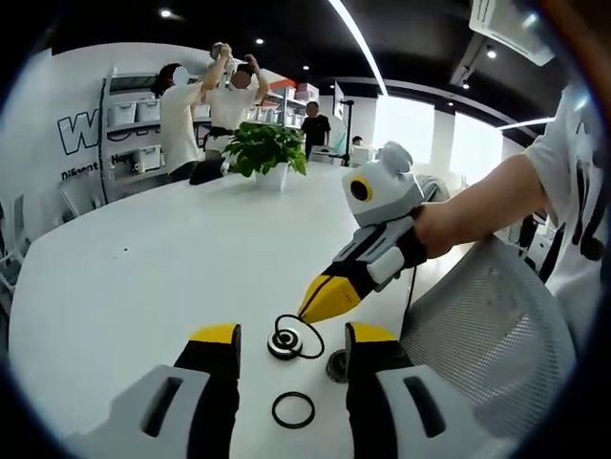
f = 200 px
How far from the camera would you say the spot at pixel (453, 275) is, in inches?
Around 9.4 inches.
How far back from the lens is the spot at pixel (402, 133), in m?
Around 4.099 metres.
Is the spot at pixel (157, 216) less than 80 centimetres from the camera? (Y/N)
Y.
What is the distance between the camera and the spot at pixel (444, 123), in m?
Around 3.526 metres.
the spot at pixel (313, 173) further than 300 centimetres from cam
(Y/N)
N.
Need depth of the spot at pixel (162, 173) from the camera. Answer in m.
Around 1.775 metres.
